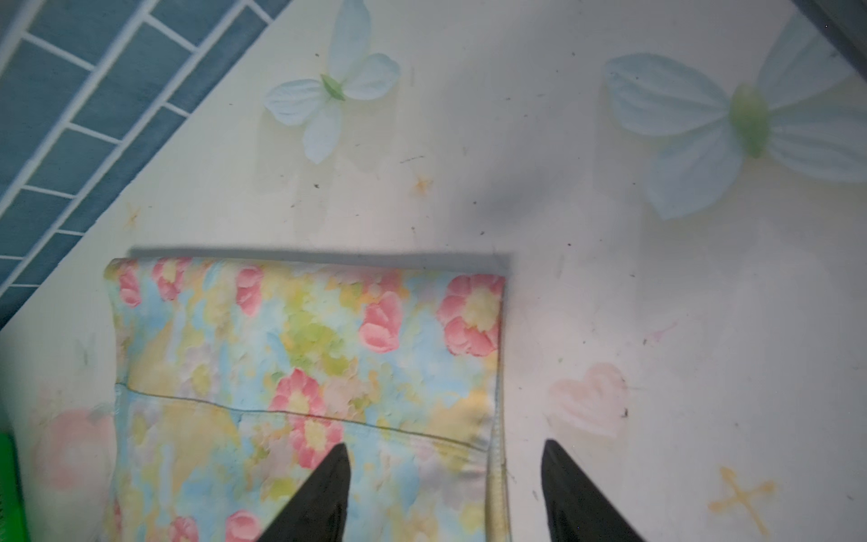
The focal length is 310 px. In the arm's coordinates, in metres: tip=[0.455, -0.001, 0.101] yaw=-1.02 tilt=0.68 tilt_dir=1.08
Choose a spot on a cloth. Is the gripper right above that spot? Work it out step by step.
Cloth: at (275, 360)
Where the gripper would land: (491, 397)
Gap right in the picture ≈ -0.154 m
Gap up in the picture ≈ 0.013 m
Picture right, in the arm's axes = (cos(yaw), sin(yaw)) = (cos(-1.02), sin(-1.02)) = (0.523, -0.852)
Picture up, in the arm's axes = (-sin(yaw), cos(yaw)) = (0.852, 0.523)
Move = gap right · picture right + gap up · picture up = -0.154 · (0.523, -0.852) + 0.013 · (0.852, 0.523) = (-0.069, 0.138) m
New position = tip + move = (0.455, -0.001) + (-0.069, 0.138) = (0.386, 0.137) m
Distance to move = √((-0.069)² + 0.138²) = 0.154 m
Lined up (within 0.02 m)? 0.154 ≥ 0.02, so no
